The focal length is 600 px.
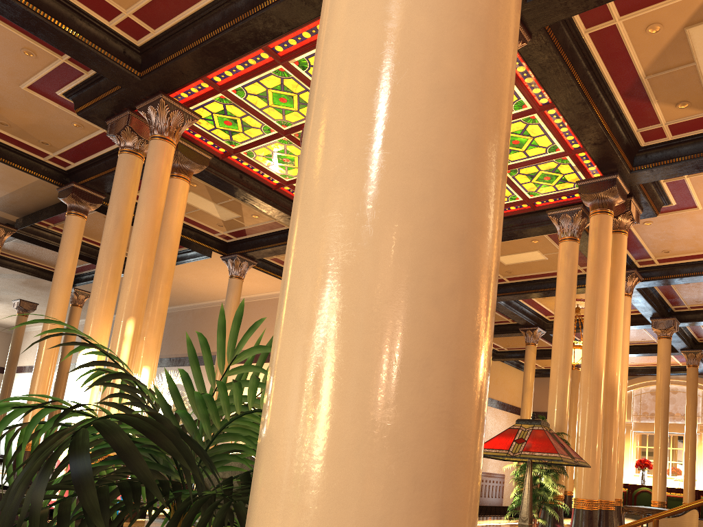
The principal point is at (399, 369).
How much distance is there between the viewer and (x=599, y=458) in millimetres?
8807

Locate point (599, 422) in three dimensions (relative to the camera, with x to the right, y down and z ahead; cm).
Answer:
(300, 78, 886)

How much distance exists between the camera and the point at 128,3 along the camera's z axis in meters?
7.07

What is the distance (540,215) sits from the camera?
11.4 m

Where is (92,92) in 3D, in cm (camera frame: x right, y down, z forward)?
(-455, -406, 875)

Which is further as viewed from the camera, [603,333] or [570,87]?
[603,333]

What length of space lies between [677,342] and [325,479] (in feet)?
66.4

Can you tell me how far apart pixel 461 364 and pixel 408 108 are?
14.7 inches

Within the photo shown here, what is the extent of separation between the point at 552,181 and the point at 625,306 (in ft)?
13.8

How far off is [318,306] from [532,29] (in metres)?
6.86

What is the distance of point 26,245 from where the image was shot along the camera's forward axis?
54.2ft

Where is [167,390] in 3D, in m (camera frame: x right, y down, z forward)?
(-3.49, 0.31, 9.02)

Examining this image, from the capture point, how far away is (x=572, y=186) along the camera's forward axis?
407 inches

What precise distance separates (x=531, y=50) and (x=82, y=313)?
77.9 feet

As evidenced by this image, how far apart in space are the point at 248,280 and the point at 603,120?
12.6 meters

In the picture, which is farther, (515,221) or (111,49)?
(515,221)

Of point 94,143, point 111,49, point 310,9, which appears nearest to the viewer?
point 310,9

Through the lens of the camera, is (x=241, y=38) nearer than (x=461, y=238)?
No

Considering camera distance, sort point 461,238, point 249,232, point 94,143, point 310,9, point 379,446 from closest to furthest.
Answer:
1. point 379,446
2. point 461,238
3. point 310,9
4. point 94,143
5. point 249,232

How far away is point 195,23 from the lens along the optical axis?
23.7ft

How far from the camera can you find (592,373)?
29.4ft

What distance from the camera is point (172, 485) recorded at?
49.3 inches

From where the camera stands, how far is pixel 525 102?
26.8 feet
